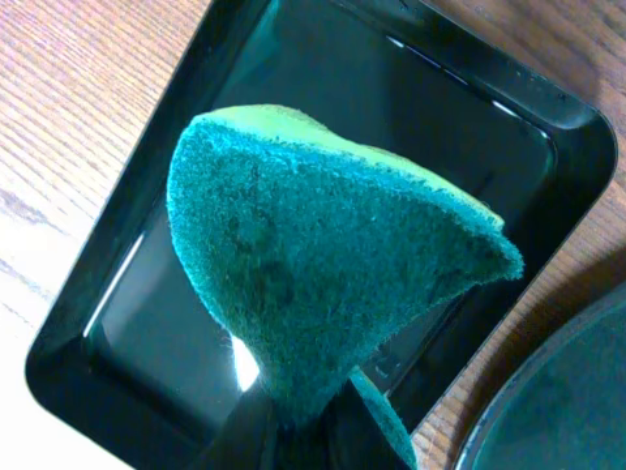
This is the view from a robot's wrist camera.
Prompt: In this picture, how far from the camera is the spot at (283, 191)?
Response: 6.7 cm

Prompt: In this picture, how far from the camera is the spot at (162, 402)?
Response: 25.9 cm

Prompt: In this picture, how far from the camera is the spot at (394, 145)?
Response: 22.5 cm

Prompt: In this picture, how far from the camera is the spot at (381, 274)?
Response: 6.9 cm

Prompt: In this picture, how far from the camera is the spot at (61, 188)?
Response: 24.8 cm

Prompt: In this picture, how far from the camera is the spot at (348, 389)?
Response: 7.8 cm

